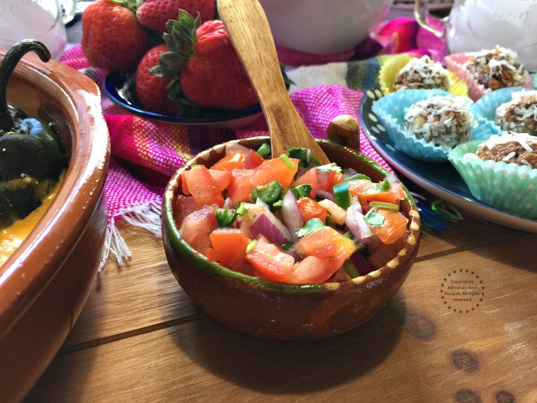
Order the terracotta clay bowl at column 287, row 299 and the teal cupcake liner at column 406, row 137 by distance to the camera: which is closest?
=> the terracotta clay bowl
From this vantage point, how far off is the diced tomato at column 325, row 244?
=> approx. 26 cm
I need to know: is the coconut covered ball at column 441, row 120 nearer the camera than the spot at column 219, row 222 is?
=> no
what is distance of the red strawberry at column 205, row 65 to the camera
=> approx. 36 cm
how far away is the spot at column 110, row 33 from the camera in this shot
=> approx. 38 cm
Estimate how far from the lens the spot at column 292, row 145 is.
=> approx. 31 cm
distance camera the spot at column 69, row 79
=> approx. 27 cm
